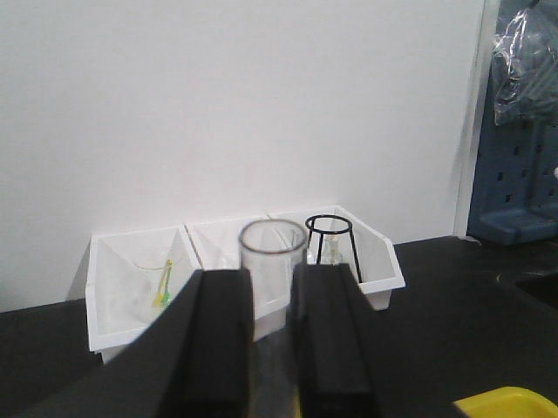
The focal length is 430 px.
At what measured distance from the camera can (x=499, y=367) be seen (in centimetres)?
59.9

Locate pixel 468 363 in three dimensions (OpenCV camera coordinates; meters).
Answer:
(0.279, 0.241, 0.606)

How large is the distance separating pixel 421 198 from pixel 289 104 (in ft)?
1.282

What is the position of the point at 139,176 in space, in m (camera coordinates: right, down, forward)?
(-0.222, -0.026, 0.737)

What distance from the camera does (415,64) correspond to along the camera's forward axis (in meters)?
0.855

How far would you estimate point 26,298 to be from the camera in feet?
2.406

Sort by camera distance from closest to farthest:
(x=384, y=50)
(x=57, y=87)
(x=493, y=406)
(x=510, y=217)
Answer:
1. (x=493, y=406)
2. (x=57, y=87)
3. (x=384, y=50)
4. (x=510, y=217)

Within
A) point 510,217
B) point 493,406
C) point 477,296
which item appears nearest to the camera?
point 493,406

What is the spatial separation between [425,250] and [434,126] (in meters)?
0.268

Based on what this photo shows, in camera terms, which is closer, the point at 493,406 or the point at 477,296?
the point at 493,406

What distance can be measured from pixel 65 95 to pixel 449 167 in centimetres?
77.8

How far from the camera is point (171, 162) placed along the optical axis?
749mm

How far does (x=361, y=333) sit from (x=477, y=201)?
101.3 centimetres

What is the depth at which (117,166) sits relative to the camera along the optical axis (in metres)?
0.721

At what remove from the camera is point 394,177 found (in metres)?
0.921

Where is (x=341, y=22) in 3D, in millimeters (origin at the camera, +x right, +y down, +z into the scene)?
(130, -305, 778)

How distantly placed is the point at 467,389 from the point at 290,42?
1.955 feet

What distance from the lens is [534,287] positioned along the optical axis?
0.800 metres

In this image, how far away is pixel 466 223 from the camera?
1.006m

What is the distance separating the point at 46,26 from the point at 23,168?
21.7 cm

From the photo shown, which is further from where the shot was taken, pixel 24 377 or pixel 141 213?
pixel 141 213

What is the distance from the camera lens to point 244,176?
31.66 inches

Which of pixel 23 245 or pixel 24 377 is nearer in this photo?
pixel 24 377
